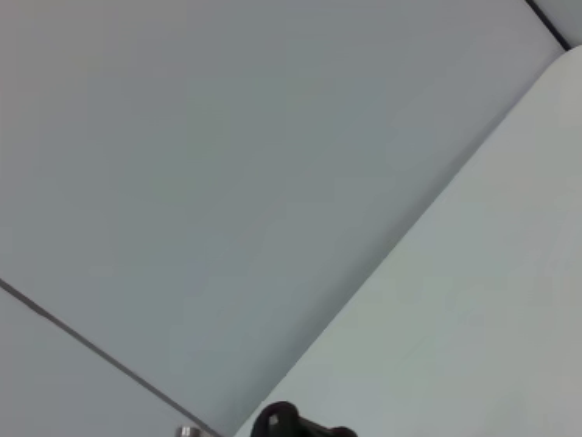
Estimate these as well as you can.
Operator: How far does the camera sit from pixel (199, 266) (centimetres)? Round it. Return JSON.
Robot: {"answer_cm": 67}
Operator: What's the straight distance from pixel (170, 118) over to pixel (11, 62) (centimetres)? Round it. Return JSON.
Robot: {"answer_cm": 11}
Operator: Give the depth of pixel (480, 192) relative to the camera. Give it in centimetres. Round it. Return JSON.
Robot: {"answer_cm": 69}
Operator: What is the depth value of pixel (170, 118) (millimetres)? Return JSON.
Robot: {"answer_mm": 629}
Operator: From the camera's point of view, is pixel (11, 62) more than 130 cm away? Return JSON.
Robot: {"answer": false}
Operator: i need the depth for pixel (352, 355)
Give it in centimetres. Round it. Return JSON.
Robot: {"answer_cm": 68}
